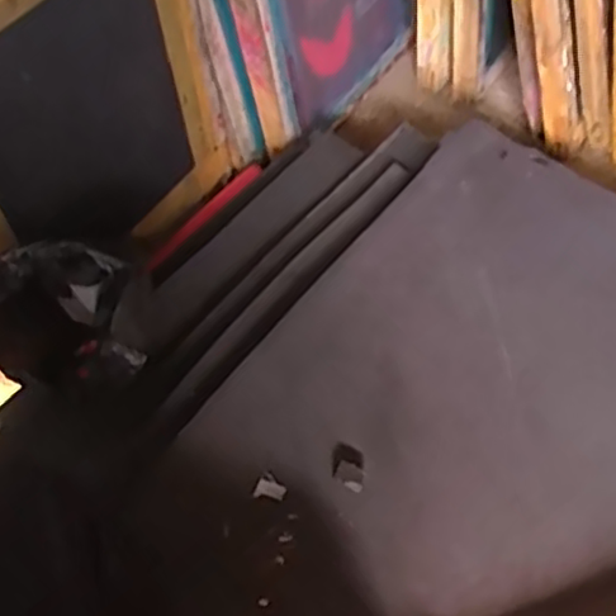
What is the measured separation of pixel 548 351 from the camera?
0.76 metres

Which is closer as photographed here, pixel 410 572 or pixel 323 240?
pixel 410 572

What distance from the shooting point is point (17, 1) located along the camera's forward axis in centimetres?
61.1

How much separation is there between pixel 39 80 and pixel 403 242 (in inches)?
15.23

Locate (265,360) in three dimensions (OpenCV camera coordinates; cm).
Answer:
(-4.0, 4.8, 71.4)

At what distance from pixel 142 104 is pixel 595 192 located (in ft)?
1.65

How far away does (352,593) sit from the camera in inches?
24.95

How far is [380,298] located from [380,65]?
0.47 metres

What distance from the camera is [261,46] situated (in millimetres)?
873

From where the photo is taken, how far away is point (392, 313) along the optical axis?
76.1 cm

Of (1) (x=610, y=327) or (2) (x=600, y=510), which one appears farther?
(1) (x=610, y=327)

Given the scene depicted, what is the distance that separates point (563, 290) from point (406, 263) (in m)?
0.16

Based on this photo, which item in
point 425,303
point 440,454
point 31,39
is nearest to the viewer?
point 31,39

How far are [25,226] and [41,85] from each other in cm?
16.1

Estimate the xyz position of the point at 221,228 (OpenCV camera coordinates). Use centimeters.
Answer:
(-9.8, -9.0, 85.8)

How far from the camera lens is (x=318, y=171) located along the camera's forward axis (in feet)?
2.94

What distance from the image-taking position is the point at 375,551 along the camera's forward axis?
656 millimetres

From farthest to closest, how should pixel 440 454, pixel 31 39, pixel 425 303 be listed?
pixel 425 303 → pixel 440 454 → pixel 31 39

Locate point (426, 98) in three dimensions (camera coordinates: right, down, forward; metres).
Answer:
(0.171, -0.305, 1.102)

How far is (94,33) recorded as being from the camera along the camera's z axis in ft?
2.27

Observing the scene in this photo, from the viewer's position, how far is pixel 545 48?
3.049 ft

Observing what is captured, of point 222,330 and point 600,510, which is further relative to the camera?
point 222,330

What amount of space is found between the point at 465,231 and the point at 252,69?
320 mm
